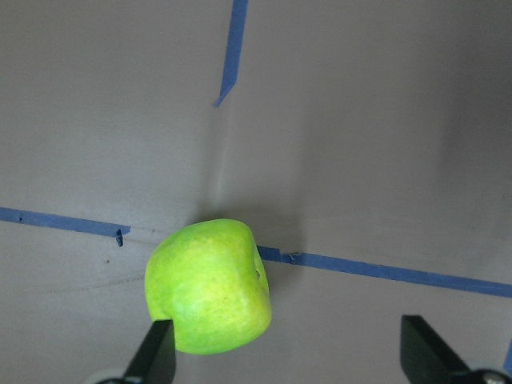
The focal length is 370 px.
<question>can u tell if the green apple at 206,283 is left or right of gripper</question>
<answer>Left.</answer>
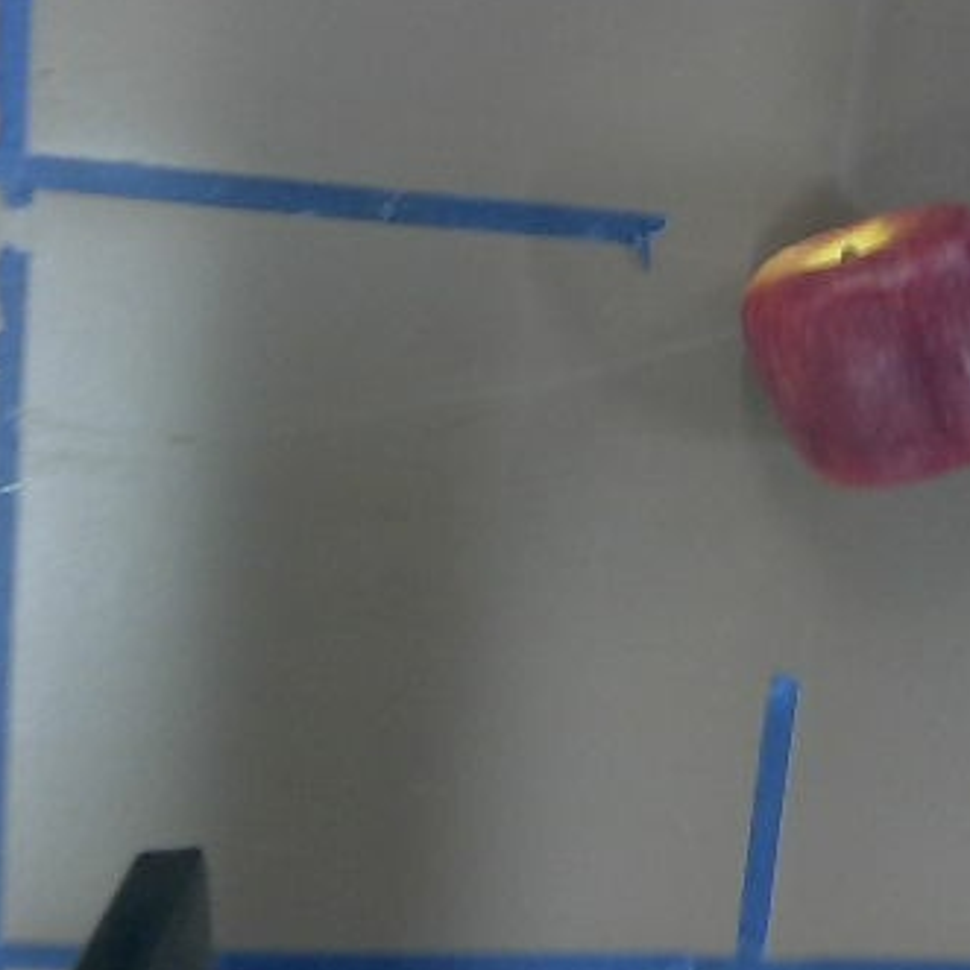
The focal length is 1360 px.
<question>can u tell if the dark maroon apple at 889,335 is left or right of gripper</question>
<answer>Right.</answer>
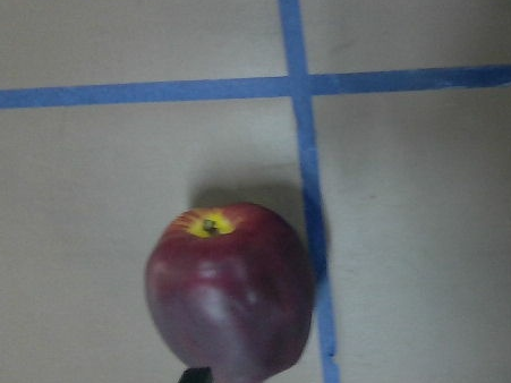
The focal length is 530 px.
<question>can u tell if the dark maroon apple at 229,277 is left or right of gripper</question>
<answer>Left.</answer>
